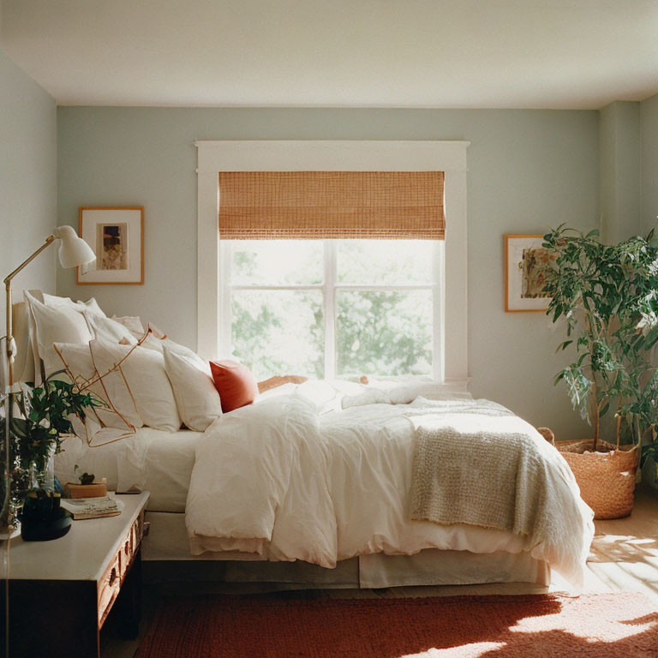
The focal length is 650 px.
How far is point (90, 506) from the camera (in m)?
2.340
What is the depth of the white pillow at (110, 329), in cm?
354.9
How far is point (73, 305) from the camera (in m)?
3.568
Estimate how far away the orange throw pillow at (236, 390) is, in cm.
331.2
